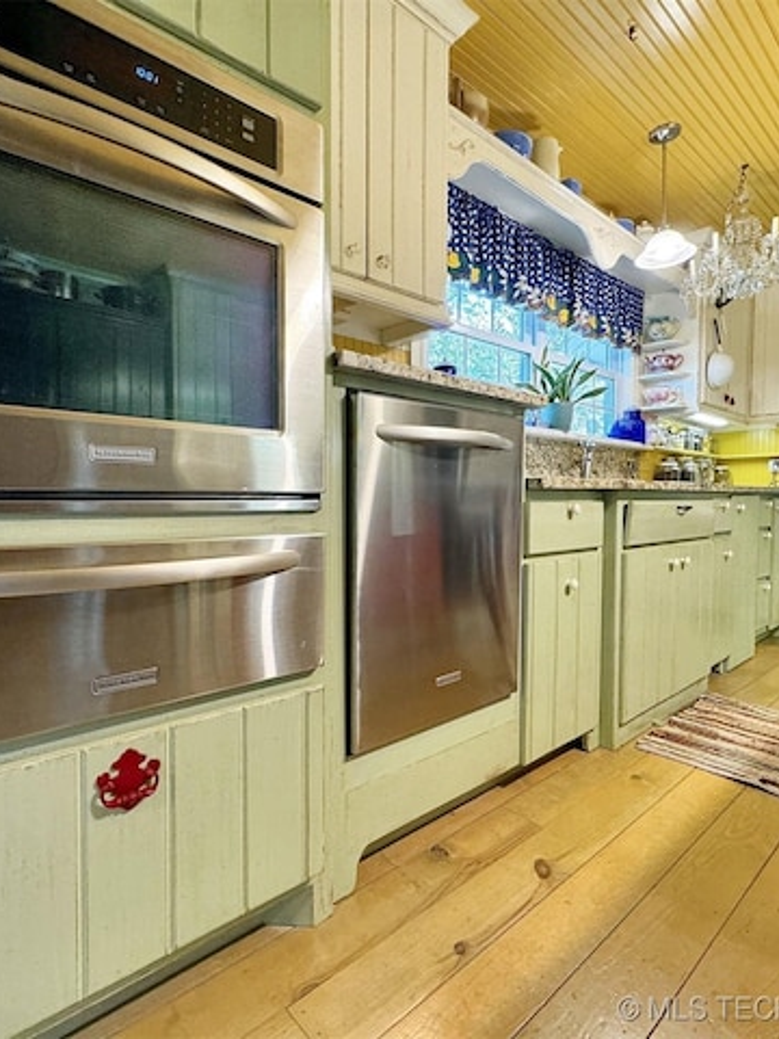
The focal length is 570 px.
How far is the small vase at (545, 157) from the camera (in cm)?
223.6
